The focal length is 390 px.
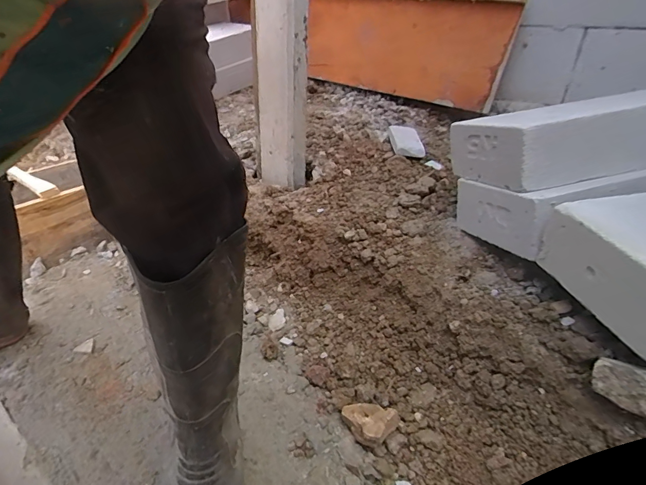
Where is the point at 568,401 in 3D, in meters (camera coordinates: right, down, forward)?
(0.313, 0.203, 0.513)

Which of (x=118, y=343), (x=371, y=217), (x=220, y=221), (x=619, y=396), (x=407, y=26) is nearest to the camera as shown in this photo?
(x=220, y=221)

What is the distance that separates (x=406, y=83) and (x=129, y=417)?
1214mm

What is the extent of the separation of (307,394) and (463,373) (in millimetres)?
242

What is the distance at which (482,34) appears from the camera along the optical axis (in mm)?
1076

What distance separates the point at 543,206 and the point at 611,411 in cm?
26.8

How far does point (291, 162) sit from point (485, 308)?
53.2 cm

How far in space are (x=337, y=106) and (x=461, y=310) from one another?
3.029 feet

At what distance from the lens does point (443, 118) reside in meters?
1.234

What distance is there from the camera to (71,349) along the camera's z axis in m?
0.677

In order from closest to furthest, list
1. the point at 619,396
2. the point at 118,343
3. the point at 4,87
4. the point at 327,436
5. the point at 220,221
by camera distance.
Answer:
the point at 4,87, the point at 220,221, the point at 619,396, the point at 327,436, the point at 118,343

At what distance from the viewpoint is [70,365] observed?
65.0 cm

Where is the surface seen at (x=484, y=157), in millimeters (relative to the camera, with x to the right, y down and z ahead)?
(269, -142, 663)

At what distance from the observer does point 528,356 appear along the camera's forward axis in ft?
1.816

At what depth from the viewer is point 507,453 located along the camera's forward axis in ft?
1.721

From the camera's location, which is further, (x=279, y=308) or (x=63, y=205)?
(x=63, y=205)

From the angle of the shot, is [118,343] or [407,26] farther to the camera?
[407,26]

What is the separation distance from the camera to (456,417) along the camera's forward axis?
572mm

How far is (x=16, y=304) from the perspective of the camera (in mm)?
662

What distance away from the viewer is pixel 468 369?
1.962 ft

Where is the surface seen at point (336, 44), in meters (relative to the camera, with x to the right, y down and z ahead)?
(0.046, -0.716, 1.407)

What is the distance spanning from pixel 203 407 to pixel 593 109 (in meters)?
1.122

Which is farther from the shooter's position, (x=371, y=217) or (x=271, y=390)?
(x=371, y=217)
